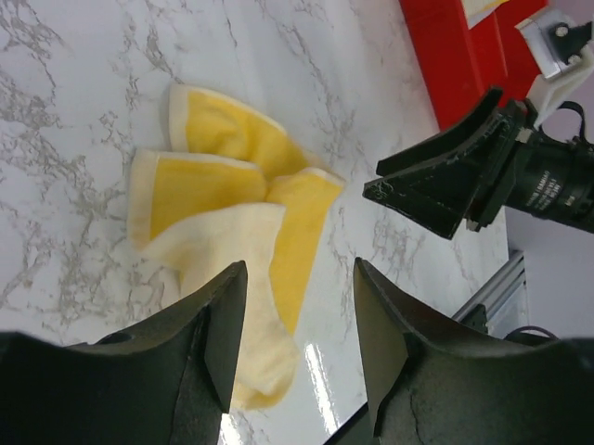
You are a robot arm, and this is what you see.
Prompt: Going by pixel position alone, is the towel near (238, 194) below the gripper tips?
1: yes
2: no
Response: 2

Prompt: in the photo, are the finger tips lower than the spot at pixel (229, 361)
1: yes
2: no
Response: 2

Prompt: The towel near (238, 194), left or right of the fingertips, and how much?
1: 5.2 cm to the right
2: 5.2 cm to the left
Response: 2

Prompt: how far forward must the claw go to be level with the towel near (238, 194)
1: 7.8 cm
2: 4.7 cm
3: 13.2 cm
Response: 3

